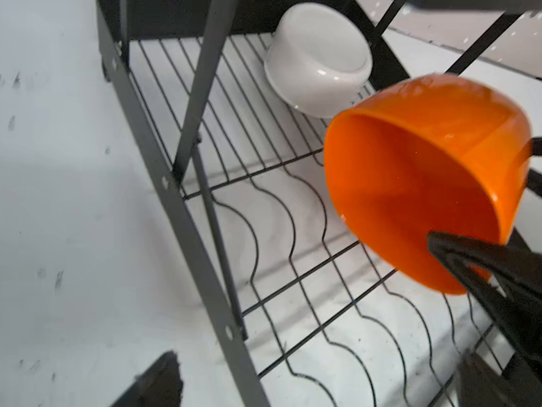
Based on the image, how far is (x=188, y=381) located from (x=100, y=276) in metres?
0.088

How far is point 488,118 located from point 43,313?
10.80 inches

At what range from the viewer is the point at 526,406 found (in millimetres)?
69

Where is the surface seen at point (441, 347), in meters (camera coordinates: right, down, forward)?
(0.156, 0.123, 0.295)

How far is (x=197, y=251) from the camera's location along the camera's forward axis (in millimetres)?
214

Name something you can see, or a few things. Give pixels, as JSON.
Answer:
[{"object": "dish rack", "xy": [199, 260]}]

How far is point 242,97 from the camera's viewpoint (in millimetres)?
336

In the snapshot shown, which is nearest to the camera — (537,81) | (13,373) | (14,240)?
(13,373)

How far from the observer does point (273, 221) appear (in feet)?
0.965

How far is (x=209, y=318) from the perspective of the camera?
10.01 inches

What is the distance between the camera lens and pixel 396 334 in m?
0.284

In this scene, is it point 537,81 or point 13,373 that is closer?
point 13,373

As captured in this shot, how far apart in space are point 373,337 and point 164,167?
0.675ft

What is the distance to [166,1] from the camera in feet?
0.933

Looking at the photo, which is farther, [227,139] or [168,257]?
[227,139]

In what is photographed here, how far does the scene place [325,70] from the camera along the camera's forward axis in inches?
11.49

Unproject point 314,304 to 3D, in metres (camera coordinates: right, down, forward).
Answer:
(0.037, 0.075, 0.273)

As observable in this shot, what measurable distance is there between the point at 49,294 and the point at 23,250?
33mm
